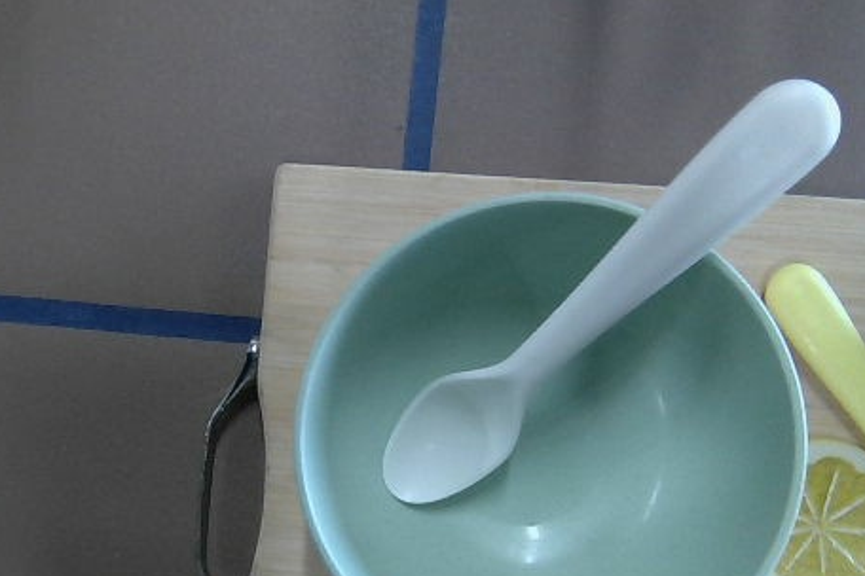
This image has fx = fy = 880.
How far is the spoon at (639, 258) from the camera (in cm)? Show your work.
Real size ≈ 16.1 cm
Opposite edges: (391, 493), (821, 87)
Size in pixels = √((821 - 391)² + (493 - 87)²) = 591 px
Depth = focal length · real size / size in pixels = 880 · 16.1 / 591 = 24.0 cm
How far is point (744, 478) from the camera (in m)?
0.25
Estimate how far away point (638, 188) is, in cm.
30.9
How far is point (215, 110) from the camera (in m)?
0.33
